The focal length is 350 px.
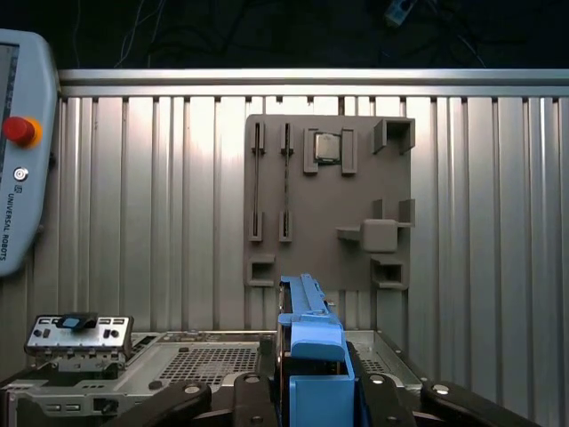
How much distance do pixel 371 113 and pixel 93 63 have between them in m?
1.238

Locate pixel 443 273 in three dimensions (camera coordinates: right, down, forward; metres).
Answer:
(0.201, 0.070, 0.443)

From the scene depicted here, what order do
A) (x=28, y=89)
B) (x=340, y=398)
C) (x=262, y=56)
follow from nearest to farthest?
1. (x=340, y=398)
2. (x=28, y=89)
3. (x=262, y=56)

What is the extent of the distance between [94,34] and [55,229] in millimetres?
1160

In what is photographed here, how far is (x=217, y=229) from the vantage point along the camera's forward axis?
44.5cm

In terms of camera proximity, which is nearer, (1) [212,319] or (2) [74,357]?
(2) [74,357]

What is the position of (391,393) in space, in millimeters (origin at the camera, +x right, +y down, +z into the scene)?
(31, 51, 101)

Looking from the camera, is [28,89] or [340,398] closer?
[340,398]

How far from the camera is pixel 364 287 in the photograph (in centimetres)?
43.7

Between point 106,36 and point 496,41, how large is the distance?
143.4 centimetres

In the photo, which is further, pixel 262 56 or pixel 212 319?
pixel 262 56

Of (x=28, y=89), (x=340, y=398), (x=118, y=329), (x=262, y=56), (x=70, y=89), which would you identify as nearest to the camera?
(x=340, y=398)

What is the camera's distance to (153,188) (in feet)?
1.469

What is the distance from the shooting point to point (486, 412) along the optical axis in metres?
0.095

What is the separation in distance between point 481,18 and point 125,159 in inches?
55.24

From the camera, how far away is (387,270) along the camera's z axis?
1.376 feet

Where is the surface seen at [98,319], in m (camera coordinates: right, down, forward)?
(-0.171, 0.093, 0.320)

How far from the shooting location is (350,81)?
452 millimetres

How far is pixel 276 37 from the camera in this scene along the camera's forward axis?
1272mm

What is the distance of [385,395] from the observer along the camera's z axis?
9.9 cm

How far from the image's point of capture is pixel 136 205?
17.60 inches

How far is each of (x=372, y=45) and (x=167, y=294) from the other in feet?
3.932

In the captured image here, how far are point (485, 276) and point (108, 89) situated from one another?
539mm
